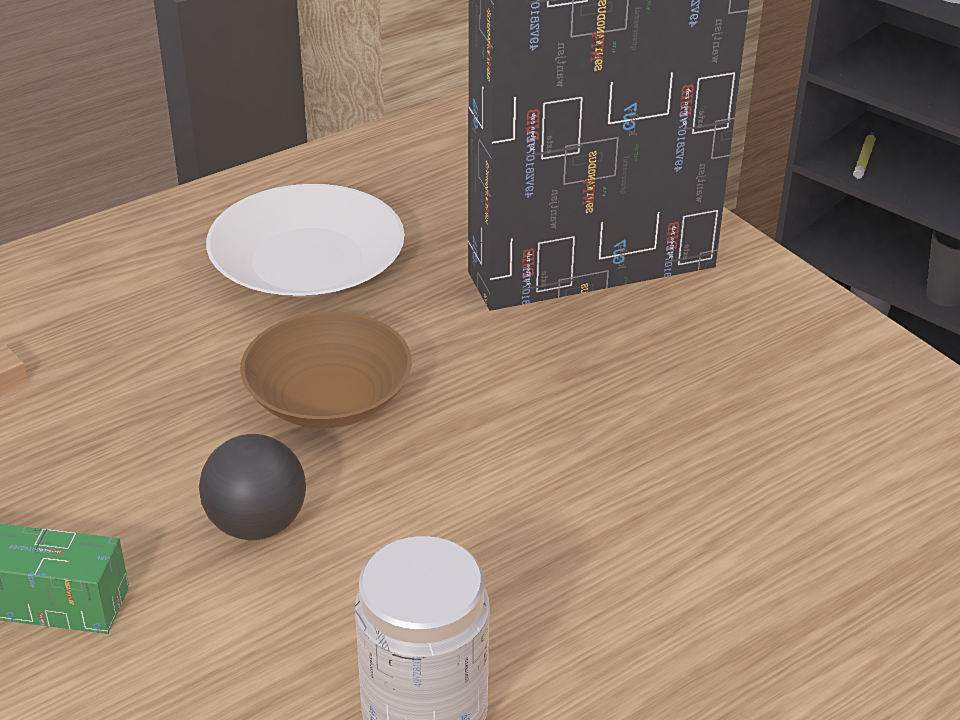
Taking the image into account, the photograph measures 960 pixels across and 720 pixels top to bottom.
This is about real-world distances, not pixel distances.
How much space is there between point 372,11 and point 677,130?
1.158 m

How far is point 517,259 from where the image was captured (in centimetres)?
114.4

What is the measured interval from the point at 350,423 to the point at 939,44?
1.644 metres

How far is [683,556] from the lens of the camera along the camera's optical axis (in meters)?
0.968

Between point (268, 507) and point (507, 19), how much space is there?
14.08 inches

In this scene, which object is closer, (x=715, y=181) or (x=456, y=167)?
(x=715, y=181)

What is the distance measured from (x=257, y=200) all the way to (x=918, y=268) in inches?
59.07

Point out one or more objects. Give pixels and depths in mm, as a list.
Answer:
- ball (252, 487): 934 mm
- bowl (326, 368): 1105 mm

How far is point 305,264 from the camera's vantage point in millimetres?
1206

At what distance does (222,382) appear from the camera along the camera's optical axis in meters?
1.099

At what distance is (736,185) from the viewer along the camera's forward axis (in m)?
2.861

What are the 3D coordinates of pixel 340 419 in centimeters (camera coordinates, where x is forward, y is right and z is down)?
(102.4, -9.3, 4.0)

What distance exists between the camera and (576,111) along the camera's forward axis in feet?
3.544

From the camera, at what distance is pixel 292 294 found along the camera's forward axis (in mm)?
1140

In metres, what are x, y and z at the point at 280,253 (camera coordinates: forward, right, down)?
(1.217, -0.158, -0.084)

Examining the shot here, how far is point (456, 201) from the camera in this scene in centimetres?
128.5

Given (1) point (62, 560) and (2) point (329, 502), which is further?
(2) point (329, 502)

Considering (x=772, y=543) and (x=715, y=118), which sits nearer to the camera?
(x=772, y=543)
